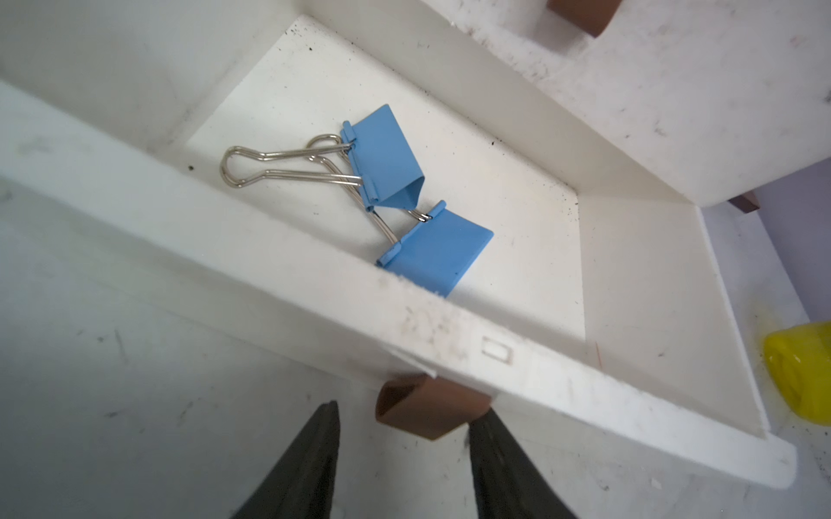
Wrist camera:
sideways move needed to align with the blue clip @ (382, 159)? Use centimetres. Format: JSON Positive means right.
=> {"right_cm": -1.3}
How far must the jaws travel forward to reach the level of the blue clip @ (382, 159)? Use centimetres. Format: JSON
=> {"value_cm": 7.9}
